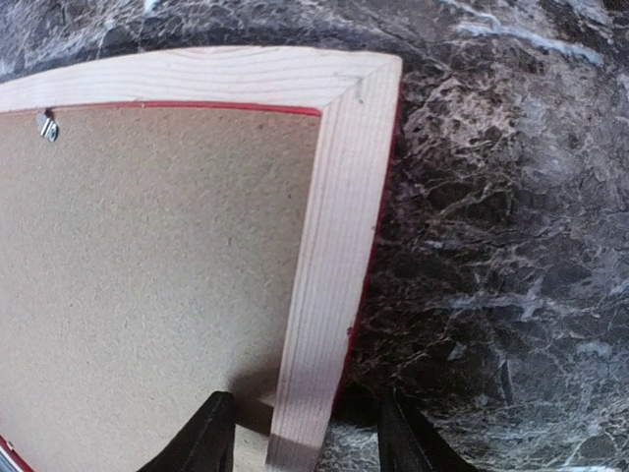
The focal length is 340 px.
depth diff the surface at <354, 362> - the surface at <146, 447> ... -2.5cm
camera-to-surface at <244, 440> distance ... 10.7cm
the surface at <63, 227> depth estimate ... 11.6cm
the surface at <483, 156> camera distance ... 7.9cm
